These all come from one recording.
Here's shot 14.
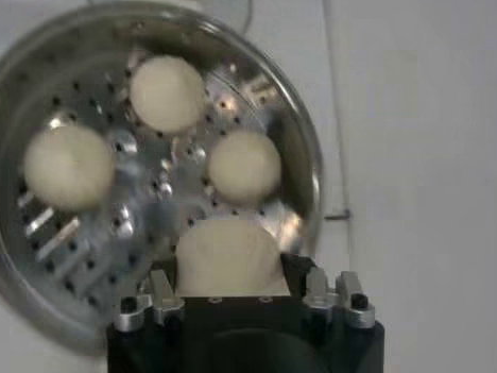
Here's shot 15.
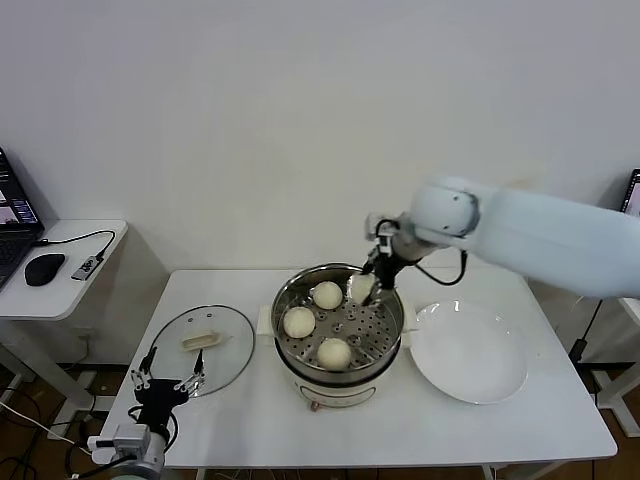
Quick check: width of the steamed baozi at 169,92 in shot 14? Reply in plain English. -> About 7.5 cm.
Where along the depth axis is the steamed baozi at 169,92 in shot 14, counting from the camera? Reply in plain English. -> That's 33.6 cm.
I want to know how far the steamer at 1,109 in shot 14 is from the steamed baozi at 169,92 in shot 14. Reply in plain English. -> I'd say 14.4 cm.
